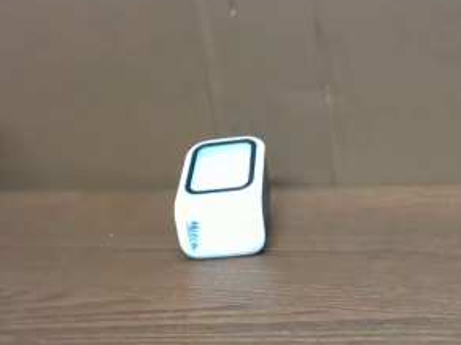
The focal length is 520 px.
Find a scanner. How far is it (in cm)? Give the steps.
Pixel: (223, 201)
Edge pixels: (175, 197), (266, 197)
Apparent size = 266 - 175 = 91 px
Physical size: about 9.3 cm
Distance = focal length * physical size / apparent size = 520 * 9.3 / 91 = 53.1 cm
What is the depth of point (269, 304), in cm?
44.3
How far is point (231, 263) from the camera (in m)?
0.515
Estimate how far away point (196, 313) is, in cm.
44.3
